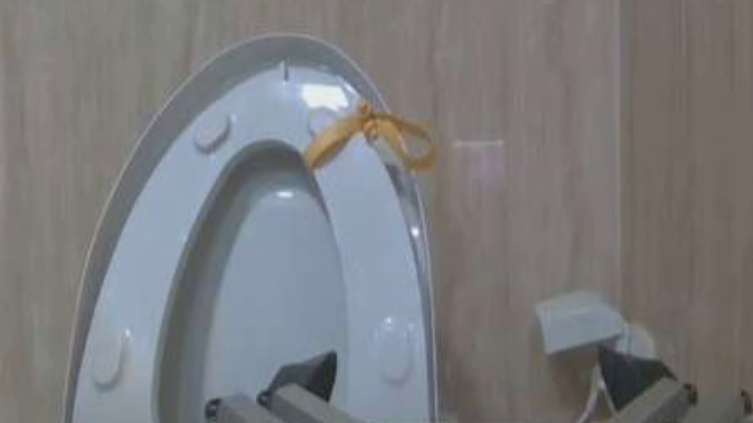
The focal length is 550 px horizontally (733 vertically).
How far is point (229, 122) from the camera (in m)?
0.631
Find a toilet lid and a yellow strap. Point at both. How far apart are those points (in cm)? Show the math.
Toilet lid: at (240, 263), depth ≈ 63.3 cm
Yellow strap: at (371, 123), depth ≈ 61.8 cm
Offset across the image ≈ 19.6 cm
Depth offset = 63.3 − 61.8 = 1.5 cm
Straight-line distance = √(offset across the image² + depth offset²) = √(19.6² + 1.5²) = 19.7 cm
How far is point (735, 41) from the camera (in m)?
0.530
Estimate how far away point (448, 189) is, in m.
0.890
